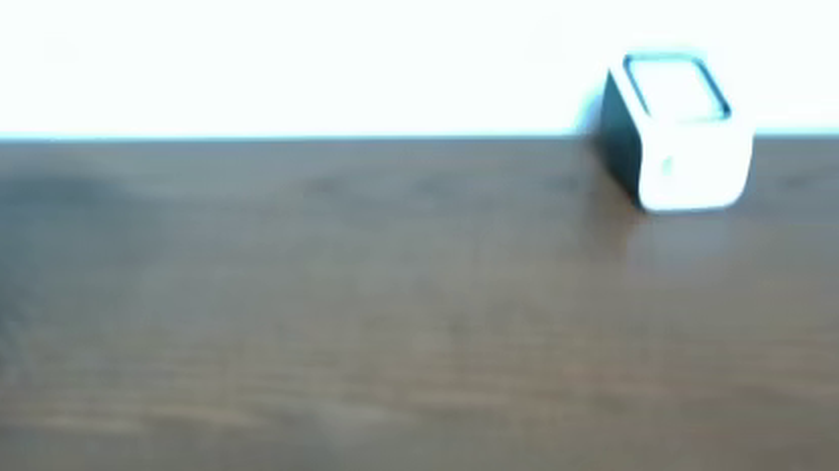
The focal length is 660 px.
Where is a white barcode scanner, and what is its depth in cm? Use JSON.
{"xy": [672, 132], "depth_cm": 47.3}
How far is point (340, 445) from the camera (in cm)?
31.5
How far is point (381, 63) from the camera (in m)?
0.571
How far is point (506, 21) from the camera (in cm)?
55.9
